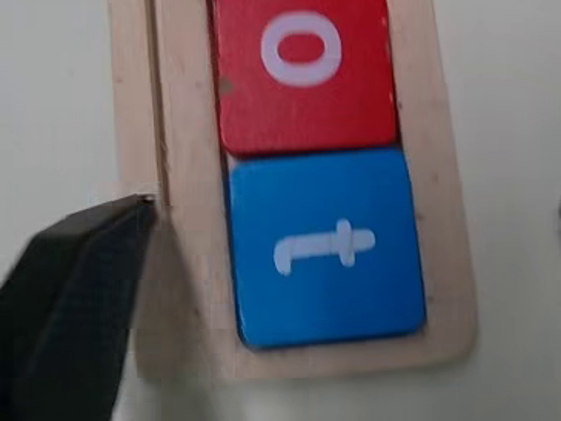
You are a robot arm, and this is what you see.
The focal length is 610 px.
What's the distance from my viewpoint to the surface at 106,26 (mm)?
123
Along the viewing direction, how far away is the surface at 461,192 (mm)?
115
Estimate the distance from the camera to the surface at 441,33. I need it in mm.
121
